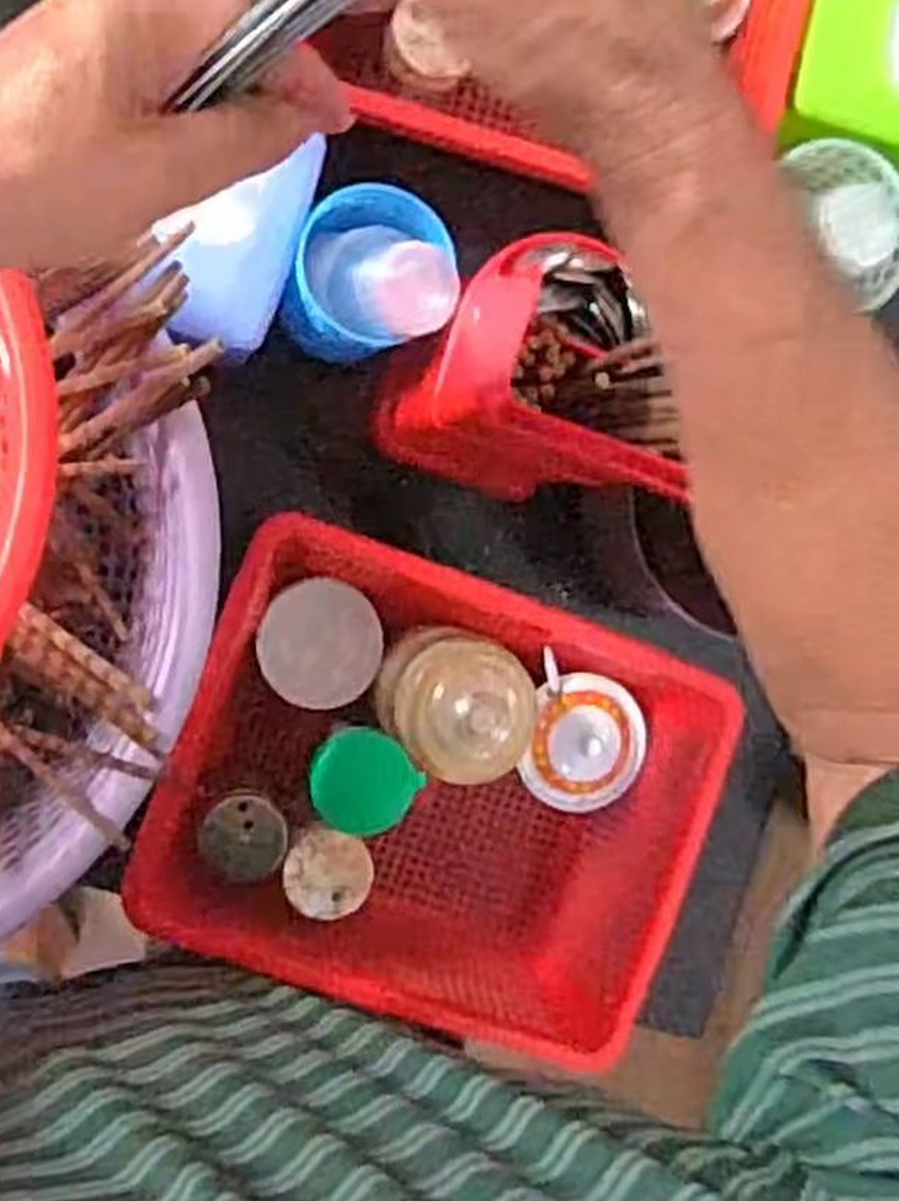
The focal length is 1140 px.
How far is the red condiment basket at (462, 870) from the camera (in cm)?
69.1
